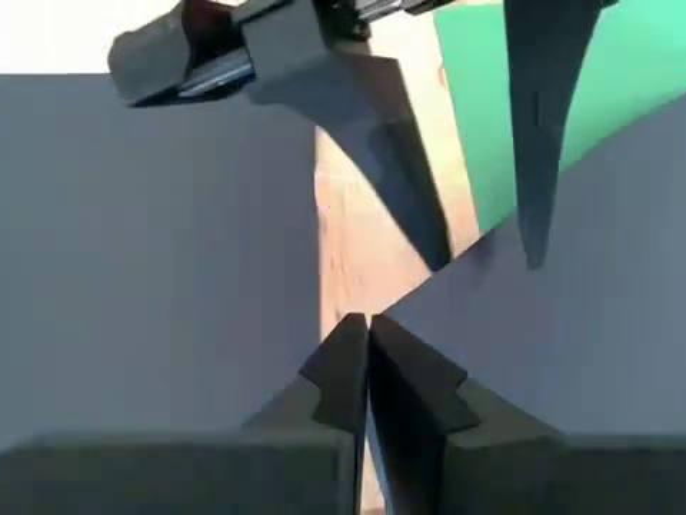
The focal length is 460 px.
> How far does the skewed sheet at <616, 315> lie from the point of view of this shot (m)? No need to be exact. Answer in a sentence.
The distance from the camera to the skewed sheet at <616, 315> is 0.24 meters.
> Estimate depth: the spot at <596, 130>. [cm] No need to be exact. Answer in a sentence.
From the viewpoint of this photo, the spot at <596, 130> is 27 centimeters away.
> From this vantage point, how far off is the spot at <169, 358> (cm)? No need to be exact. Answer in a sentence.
Seen from the camera, the spot at <169, 358> lies at a depth of 23 centimeters.
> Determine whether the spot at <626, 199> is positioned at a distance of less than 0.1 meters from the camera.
no
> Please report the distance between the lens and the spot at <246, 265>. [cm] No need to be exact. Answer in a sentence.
The estimated depth of the spot at <246, 265> from the camera is 24 centimeters.
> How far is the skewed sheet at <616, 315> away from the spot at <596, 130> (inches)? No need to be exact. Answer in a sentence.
The distance of the skewed sheet at <616, 315> from the spot at <596, 130> is about 4 inches.
